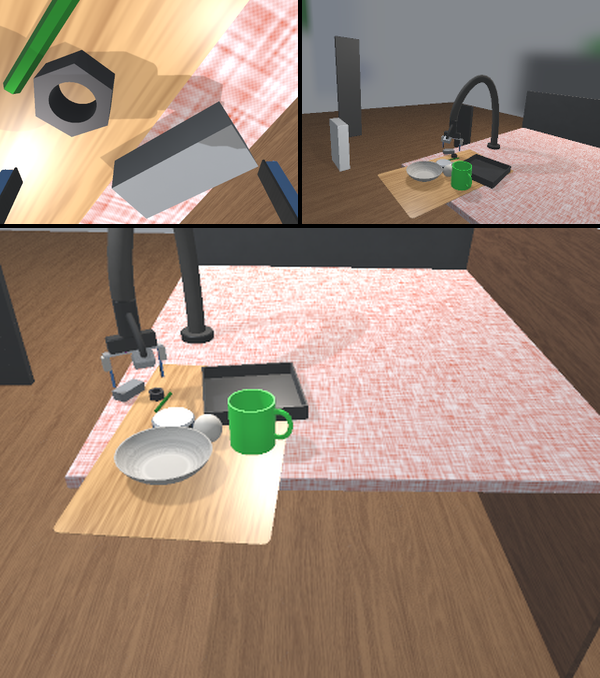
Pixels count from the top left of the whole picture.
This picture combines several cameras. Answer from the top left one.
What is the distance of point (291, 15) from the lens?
113mm

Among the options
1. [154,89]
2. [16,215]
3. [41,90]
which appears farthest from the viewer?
[16,215]

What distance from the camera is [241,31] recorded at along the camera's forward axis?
0.116m

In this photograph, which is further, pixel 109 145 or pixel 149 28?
pixel 109 145

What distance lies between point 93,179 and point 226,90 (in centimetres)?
9.6

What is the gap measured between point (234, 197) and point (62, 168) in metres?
1.108

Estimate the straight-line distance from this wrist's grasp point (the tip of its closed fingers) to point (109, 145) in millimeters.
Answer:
43

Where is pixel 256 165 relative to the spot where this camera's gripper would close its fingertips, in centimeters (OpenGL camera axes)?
(5.7, -0.2, -2.1)

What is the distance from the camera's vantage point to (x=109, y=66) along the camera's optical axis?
0.122 metres

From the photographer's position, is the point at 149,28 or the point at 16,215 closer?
the point at 149,28

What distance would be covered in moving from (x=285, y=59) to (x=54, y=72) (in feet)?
0.348

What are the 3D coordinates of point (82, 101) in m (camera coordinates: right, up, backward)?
(-0.034, 0.005, -0.131)

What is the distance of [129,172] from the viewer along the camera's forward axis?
0.446 feet

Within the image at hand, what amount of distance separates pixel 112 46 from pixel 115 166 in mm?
68

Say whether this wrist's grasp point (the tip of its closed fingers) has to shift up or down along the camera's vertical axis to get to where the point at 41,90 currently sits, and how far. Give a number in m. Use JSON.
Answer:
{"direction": "up", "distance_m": 0.034}

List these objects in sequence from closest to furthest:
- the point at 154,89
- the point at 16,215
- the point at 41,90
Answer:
1. the point at 41,90
2. the point at 154,89
3. the point at 16,215

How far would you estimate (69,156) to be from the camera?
0.150m

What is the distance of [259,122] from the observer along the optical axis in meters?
0.143

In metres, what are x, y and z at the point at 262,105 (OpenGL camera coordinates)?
(0.061, 0.003, -0.138)

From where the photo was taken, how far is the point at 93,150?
0.148 metres

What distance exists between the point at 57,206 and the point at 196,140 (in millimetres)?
110

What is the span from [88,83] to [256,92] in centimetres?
8.4

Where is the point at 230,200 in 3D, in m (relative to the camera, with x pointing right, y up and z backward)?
(0.355, -0.386, -1.128)

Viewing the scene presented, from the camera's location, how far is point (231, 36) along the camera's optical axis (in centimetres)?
11.7

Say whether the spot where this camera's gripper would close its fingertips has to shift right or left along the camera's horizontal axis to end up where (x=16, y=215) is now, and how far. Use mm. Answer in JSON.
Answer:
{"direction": "left", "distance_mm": 88}

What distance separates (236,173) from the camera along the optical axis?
133 mm
